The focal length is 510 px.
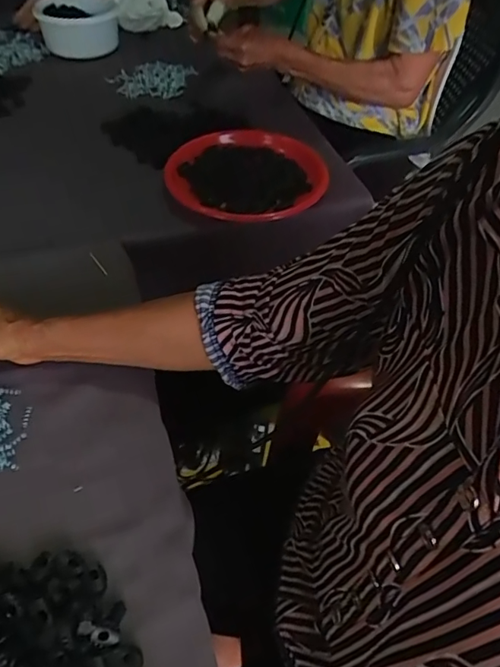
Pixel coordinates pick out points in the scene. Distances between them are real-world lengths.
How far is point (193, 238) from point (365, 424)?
0.433 meters

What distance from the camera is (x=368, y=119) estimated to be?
34.57 inches

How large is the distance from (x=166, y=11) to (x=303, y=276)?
3.091ft

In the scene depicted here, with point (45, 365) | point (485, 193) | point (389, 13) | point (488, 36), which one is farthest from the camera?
point (488, 36)

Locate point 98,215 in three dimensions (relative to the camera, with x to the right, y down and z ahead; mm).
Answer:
(-222, -173, 750)

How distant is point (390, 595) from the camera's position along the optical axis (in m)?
0.283

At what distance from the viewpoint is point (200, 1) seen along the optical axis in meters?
0.777

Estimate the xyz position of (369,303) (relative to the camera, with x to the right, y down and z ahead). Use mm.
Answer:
(81, -20, 345)

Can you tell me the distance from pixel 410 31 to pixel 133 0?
58.0cm

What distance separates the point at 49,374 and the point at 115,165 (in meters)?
0.371

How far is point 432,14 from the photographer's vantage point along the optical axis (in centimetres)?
72.0

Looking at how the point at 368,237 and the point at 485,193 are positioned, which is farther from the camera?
the point at 368,237

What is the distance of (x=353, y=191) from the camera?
762mm

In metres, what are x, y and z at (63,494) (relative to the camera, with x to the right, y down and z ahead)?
(-0.156, 0.135, 0.429)

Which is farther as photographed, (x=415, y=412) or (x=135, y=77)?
(x=135, y=77)

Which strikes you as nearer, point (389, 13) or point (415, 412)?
point (415, 412)

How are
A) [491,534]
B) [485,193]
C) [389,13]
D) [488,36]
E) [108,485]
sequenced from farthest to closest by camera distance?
[488,36] → [389,13] → [108,485] → [485,193] → [491,534]

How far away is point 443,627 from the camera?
0.238m

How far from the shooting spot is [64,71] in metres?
0.988

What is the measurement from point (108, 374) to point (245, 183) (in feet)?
1.189

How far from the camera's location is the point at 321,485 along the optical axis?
47.3 centimetres

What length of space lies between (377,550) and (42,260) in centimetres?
52.6

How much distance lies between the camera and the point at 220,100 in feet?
3.054
